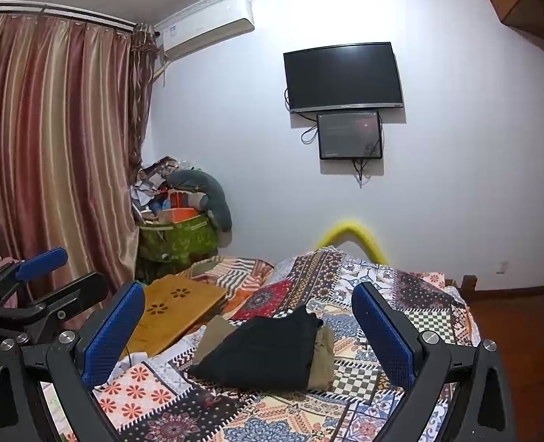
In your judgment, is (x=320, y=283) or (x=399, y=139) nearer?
(x=320, y=283)

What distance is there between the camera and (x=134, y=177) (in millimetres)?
1845

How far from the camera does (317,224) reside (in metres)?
1.686

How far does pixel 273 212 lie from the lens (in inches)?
70.40

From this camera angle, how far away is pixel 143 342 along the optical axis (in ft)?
2.033

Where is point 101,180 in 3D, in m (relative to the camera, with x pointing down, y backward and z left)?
(-0.291, -1.466, 1.215)

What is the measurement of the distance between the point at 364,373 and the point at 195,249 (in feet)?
4.900

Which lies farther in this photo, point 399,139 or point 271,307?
point 399,139

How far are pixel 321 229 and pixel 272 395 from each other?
137.2 cm

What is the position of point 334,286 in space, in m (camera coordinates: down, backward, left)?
(0.210, -0.773, -0.205)

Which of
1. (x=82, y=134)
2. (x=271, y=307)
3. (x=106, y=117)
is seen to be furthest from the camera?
(x=106, y=117)

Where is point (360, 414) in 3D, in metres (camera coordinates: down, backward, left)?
(0.339, -0.319, -0.167)

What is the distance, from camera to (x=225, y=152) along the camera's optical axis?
1.825 m

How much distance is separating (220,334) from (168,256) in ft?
4.076

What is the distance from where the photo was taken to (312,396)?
0.377 m

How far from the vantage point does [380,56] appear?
118.3cm

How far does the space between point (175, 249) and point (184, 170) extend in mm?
618

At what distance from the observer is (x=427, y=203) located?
1368mm

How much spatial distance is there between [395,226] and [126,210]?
191.1cm

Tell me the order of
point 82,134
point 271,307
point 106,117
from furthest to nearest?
point 106,117 → point 82,134 → point 271,307

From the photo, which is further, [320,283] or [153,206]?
[153,206]

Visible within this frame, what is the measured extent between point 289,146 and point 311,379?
147.4 centimetres

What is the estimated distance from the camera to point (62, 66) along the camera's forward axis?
102.2 centimetres
